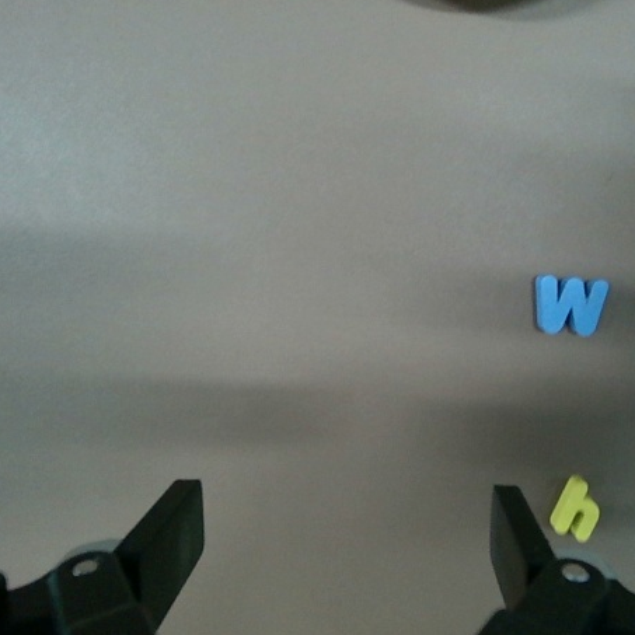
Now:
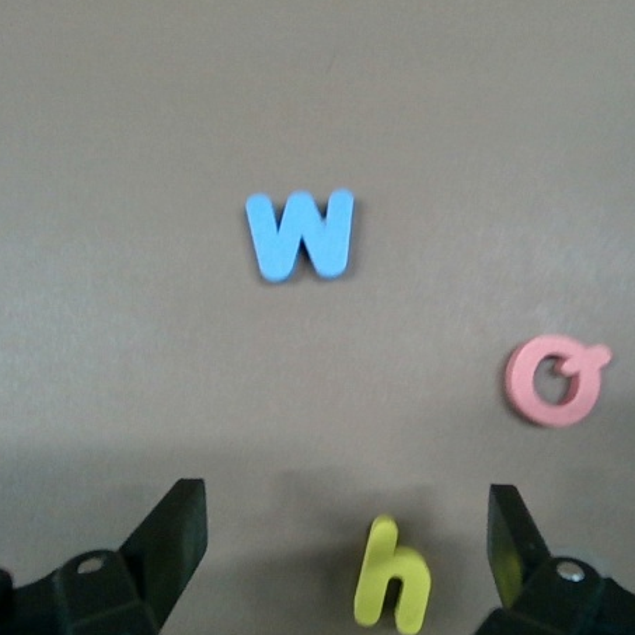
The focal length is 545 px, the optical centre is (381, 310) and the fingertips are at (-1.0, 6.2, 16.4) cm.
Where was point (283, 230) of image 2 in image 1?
[561, 302]
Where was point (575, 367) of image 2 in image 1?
out of view
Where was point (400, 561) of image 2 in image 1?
[584, 503]
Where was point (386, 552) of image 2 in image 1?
[577, 497]
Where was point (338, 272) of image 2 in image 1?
[588, 334]
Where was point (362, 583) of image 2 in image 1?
[556, 511]
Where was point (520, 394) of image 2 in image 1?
out of view
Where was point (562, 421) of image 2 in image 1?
out of view
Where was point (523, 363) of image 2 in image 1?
out of view
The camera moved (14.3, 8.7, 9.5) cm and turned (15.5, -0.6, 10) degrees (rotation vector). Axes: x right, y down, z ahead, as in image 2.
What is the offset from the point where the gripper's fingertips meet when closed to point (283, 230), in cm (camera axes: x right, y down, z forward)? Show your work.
Match in image 1: (561, 302)
Lens distortion: small
Without the rotation = (561, 302) rotated by (-15.5, 0.6, -10) degrees = (581, 419)
Disparity in x = 581 - 283 = 298 px
Pixels from centre = 581 - 381 = 200 px
Depth = (focal length · move right - pixels from centre · move ahead) / disparity = (545 · 14.3 - 200 · 9.5) / 298 = (7793.5 - 1900) / 298 = 5893.5 / 298 = 19.8 cm
Right of the camera = (x - centre x) · depth / focal length = (283 - 381) · 19.8 / 545 = -3.6 cm
Down from the camera = (y - centre y) · depth / focal length = (230 - 310) · 19.8 / 545 = -2.9 cm
From the fingertips = (right, down, depth) - fingertips = (-3.6, -2.9, 19.8) - (-1.0, 6.2, 16.4) = (-2.6, -9.1, 3.4) cm
Would closing now pinch that exact spot? no
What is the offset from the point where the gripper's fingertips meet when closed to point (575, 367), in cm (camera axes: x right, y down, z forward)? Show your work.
Match in image 1: out of view, so can't triangulate
Depth ≈ 19.4 cm
Right of the camera = (x - centre x) · depth / focal length = (575 - 381) · 19.4 / 545 = 6.9 cm
Down from the camera = (y - centre y) · depth / focal length = (367 - 310) · 19.4 / 545 = 2.0 cm
From the fingertips = (right, down, depth) - fingertips = (6.9, 2.0, 19.4) - (-1.0, 6.2, 16.4) = (7.9, -4.2, 3.0) cm
Would closing now pinch that exact spot? no
